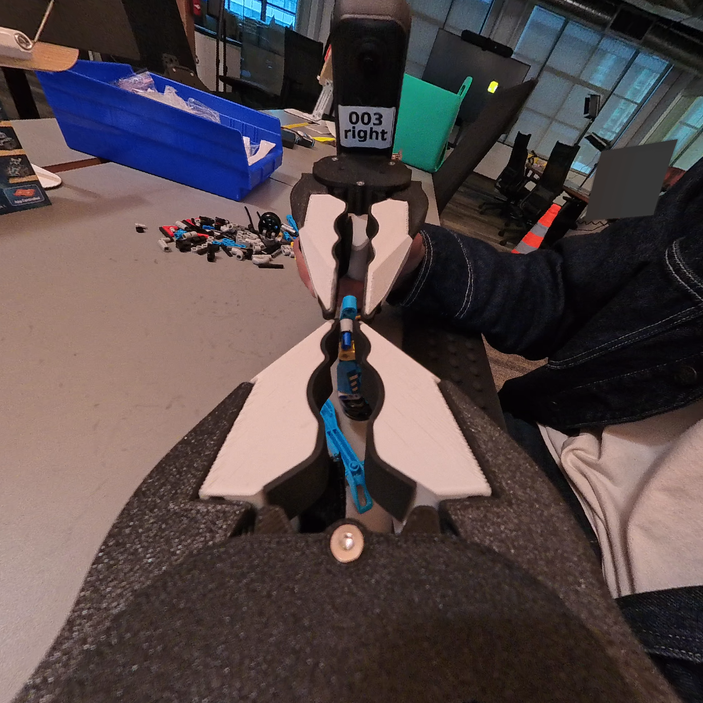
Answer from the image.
For this image, determine the depth of the grey counter @ column 112, row 323. No need to be exact.
25 centimeters
For this image, determine the depth of point column 214, row 171. No need to be exact.
46 centimeters
For this image, determine the depth of point column 390, row 586. No need to be exact.
5 centimeters
For this image, determine the depth of the glossy blue bin @ column 158, row 128. No need to be exact.
42 centimeters
For this image, determine the depth of point column 687, row 679. No need to be exact.
17 centimeters
For this image, determine the depth of point column 680, row 659. No need to be exact.
17 centimeters
